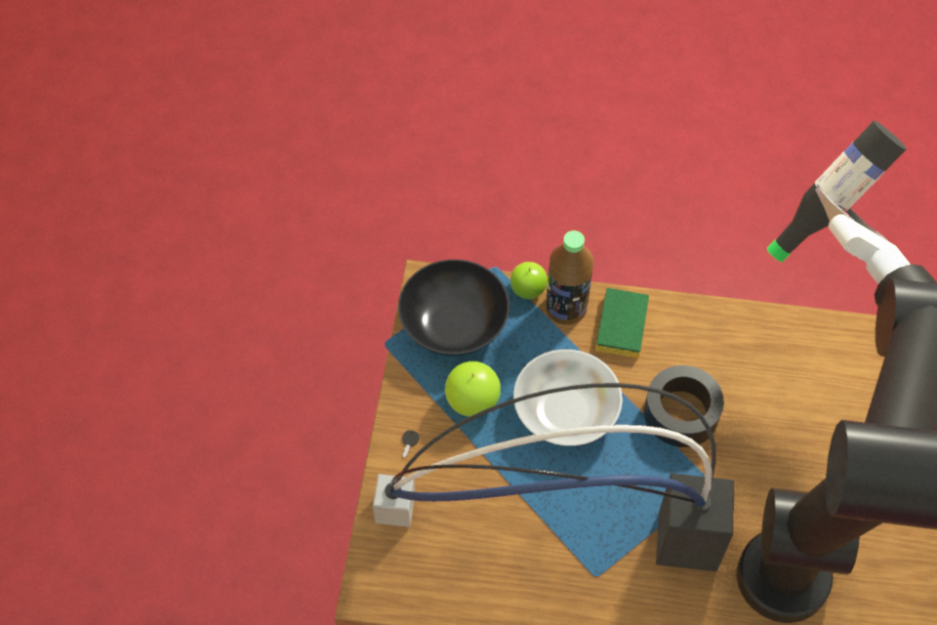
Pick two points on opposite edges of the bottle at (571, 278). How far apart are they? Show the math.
Real size ≈ 6.5 cm
Edge pixels: (548, 276), (590, 280)
Size in pixels = √((590 − 548)² + (280 − 276)²) = 42 px
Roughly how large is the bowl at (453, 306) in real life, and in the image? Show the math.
Real size ≈ 16.7 cm
Edge pixels: (417, 270), (490, 343)
Size in pixels = √((490 − 417)² + (343 − 270)²) = 103 px
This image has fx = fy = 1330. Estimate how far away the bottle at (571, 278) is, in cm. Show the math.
Distance from the camera = focal length × real size ÷ size in pixels = 1330 × 6.5 ÷ 42 = 205.8 cm
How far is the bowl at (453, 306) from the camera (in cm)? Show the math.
Distance from the camera = focal length × real size ÷ size in pixels = 1330 × 16.7 ÷ 103 = 215.6 cm
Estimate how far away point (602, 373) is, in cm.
202.8
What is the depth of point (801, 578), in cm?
178.3
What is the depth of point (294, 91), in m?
3.311
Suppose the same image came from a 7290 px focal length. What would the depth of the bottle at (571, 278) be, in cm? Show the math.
Distance from the camera = focal length × real size ÷ size in pixels = 7290 × 6.5 ÷ 42 = 1128.2 cm
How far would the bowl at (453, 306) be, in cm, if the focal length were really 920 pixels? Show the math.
Distance from the camera = focal length × real size ÷ size in pixels = 920 × 16.7 ÷ 103 = 149.2 cm
